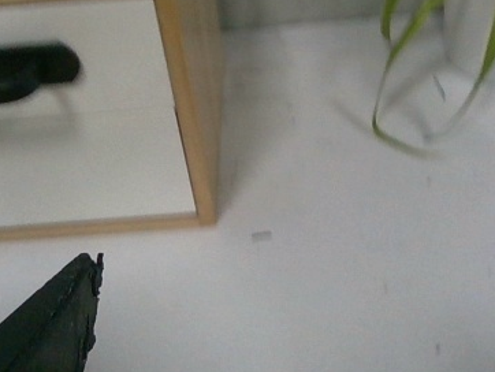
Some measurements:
How far past the fingertips, in the pointing direction, is the drawer near (x=110, y=164)? Report lengths in meters.
0.249 meters
Relative to my gripper, is the drawer near (x=110, y=164) on the left or the right?
left
